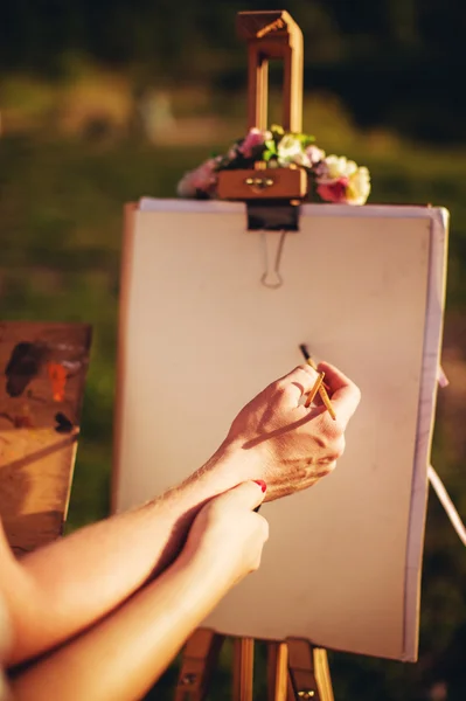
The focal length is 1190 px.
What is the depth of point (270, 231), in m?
1.668
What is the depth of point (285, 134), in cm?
170.9
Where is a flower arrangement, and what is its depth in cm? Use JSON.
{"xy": [283, 155], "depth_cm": 168.1}
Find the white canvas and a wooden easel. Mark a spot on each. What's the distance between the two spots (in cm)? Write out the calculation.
White canvas: pixel (257, 344), depth ≈ 167.5 cm
Wooden easel: pixel (202, 646), depth ≈ 166.8 cm
Offset in the image plane ≈ 43.1 cm
Depth offset = 167.5 - 166.8 = 0.7 cm
Total distance = √(offset in the image plane² + depth offset²) = √(43.1² + 0.7²) = 43.1 cm
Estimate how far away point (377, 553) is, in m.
1.657
